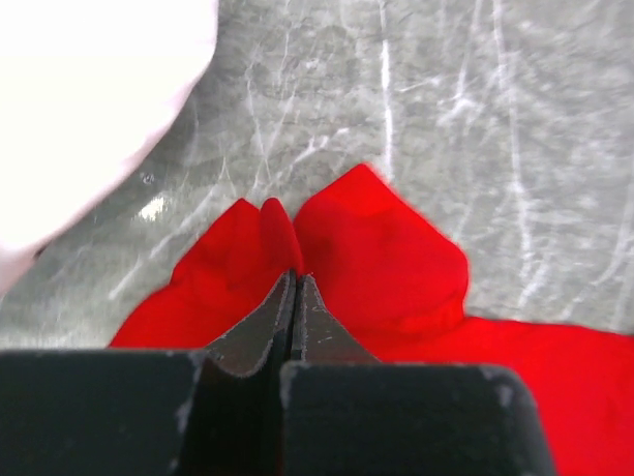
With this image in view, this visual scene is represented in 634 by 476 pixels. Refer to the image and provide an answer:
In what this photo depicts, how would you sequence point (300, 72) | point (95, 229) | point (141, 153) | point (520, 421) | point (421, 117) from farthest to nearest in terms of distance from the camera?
point (421, 117), point (300, 72), point (95, 229), point (141, 153), point (520, 421)

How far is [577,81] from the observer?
1.063 feet

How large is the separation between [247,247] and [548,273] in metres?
0.241

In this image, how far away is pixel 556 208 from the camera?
31.9 centimetres

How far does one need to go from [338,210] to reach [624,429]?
30.6 cm

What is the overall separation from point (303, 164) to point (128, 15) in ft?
0.421

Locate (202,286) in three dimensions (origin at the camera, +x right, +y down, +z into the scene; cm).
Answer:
(-6.3, 2.7, 22.4)

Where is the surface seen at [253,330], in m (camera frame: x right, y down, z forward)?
(-0.014, 0.021, 0.091)

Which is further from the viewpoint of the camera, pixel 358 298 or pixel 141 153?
pixel 358 298

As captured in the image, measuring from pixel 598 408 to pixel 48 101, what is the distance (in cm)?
41.3

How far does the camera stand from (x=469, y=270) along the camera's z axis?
0.288 m

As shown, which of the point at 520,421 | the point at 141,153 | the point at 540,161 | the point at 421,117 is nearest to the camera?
the point at 520,421

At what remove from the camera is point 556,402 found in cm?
31.4

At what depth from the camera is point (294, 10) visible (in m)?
0.242

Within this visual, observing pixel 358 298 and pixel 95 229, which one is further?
pixel 358 298

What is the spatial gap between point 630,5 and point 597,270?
22.7 cm

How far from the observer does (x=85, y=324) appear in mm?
208

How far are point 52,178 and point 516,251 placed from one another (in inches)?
11.70

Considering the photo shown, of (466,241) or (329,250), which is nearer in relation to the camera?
(329,250)

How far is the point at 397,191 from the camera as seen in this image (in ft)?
0.883

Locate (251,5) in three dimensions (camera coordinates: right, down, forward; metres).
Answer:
(-0.038, -0.135, 0.233)

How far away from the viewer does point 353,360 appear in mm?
76

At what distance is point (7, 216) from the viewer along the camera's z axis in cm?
12.2
